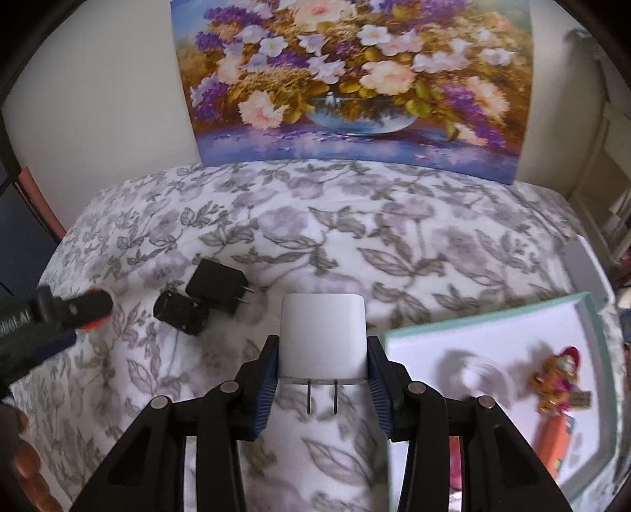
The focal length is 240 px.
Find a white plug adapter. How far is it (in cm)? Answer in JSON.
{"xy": [322, 335], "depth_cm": 10.5}
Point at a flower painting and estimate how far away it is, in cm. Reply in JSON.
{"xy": [355, 79], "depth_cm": 25.9}
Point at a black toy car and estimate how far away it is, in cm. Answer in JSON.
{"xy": [180, 313], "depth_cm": 20.1}
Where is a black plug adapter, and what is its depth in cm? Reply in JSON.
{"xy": [217, 288], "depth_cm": 21.4}
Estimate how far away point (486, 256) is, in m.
0.23
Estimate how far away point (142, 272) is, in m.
0.26
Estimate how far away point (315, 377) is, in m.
0.10
